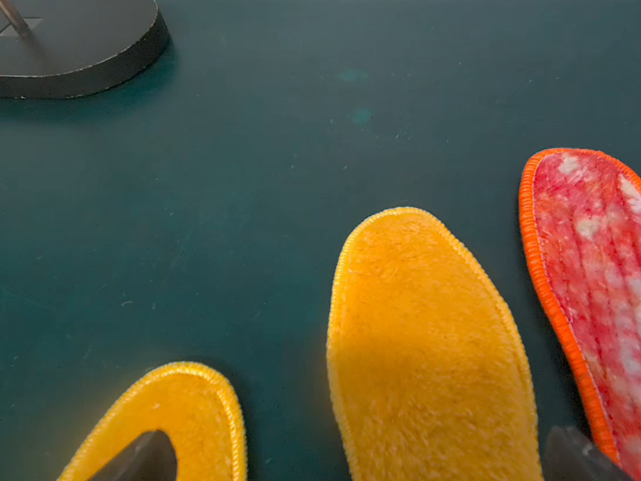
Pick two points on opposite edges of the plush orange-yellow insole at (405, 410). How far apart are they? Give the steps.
Physical size: about 7.9 cm
Opposite edges: (336, 420), (533, 393)
Size in the image = sqrt((533 - 336)^2 + (420 - 393)^2) = 199 px
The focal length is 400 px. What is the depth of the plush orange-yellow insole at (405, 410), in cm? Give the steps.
Distance from the camera = focal length * physical size / size in the image = 400 * 7.9 / 199 = 15.9 cm
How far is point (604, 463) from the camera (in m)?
0.08
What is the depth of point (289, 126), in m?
0.27
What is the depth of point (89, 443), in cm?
15.6
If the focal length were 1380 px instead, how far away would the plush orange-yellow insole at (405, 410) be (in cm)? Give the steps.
Distance from the camera = focal length * physical size / size in the image = 1380 * 7.9 / 199 = 54.8 cm
